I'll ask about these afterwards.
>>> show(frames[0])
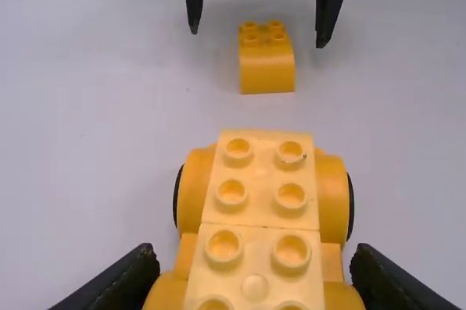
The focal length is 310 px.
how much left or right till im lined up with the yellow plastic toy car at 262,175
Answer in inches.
right 0.1 inches
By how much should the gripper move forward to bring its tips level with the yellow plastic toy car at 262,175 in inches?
0.3 inches
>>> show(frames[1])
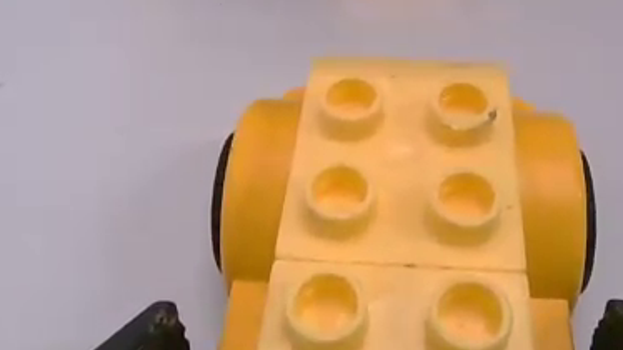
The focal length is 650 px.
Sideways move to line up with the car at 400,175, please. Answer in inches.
right 0.1 inches
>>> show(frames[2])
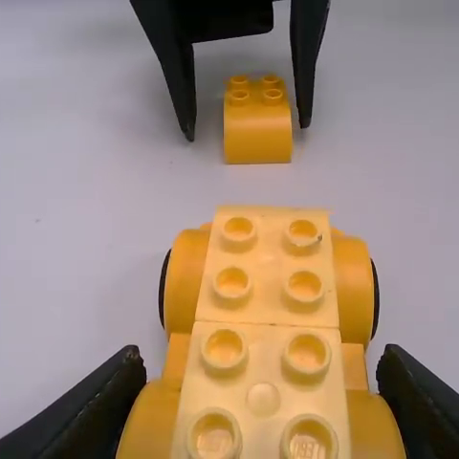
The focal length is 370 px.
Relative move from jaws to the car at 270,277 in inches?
right 0.1 inches / up 1.0 inches / forward 0.2 inches
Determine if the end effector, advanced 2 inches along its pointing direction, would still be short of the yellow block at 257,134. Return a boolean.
true
